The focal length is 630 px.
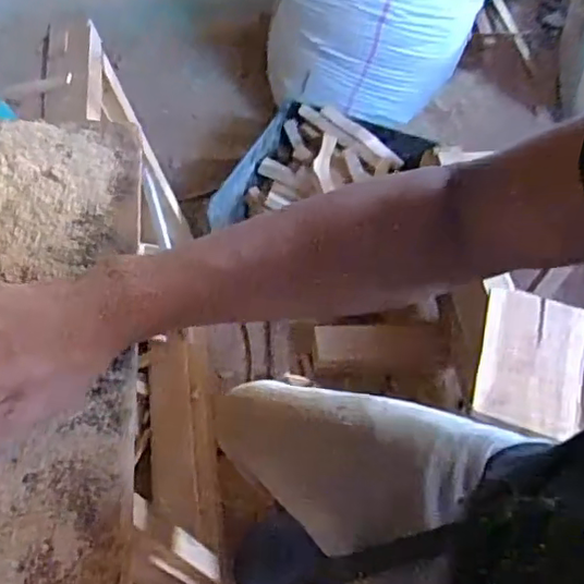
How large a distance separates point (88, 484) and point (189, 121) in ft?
4.65

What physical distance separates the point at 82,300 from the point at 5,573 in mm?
157

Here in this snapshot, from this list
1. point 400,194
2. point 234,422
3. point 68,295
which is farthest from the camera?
point 234,422

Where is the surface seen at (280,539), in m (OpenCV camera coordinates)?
(-0.028, 0.428, 1.103)

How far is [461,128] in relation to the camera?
1.74 metres

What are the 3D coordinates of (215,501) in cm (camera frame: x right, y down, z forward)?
(-13.9, 36.4, 108.8)

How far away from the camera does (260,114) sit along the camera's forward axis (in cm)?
179.4

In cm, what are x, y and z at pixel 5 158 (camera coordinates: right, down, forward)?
(-23.4, -10.9, 48.5)

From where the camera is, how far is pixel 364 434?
2.280ft

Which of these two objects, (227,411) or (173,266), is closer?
(173,266)

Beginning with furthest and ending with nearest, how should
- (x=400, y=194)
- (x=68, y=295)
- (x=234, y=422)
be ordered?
1. (x=234, y=422)
2. (x=400, y=194)
3. (x=68, y=295)

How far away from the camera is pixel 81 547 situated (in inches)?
13.39

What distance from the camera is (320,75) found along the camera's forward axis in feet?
4.83

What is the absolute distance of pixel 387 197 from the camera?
441mm

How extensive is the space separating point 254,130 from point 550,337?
1.02 meters

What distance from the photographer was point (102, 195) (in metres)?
0.48

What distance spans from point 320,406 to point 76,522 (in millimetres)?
415

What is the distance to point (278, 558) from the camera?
1.09m

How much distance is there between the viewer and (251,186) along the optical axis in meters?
1.40

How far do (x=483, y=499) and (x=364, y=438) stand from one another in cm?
14.1

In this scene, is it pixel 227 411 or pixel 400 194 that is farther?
pixel 227 411

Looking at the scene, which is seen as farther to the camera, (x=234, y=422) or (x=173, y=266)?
(x=234, y=422)

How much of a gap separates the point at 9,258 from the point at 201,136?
51.57 inches
